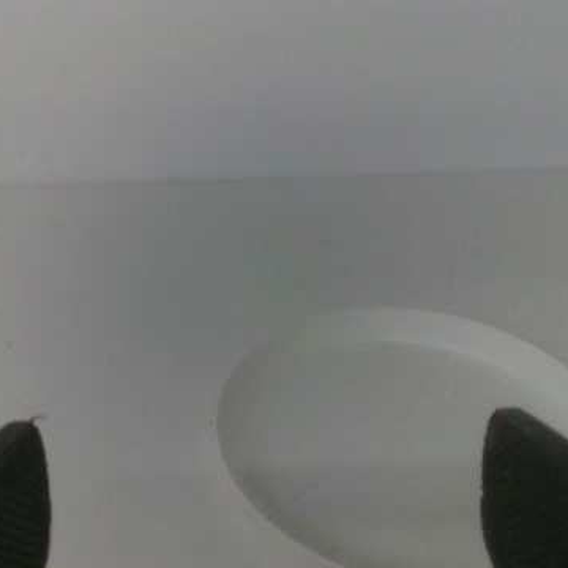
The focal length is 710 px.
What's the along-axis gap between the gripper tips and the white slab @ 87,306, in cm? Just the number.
33
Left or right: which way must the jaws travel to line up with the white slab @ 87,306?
left
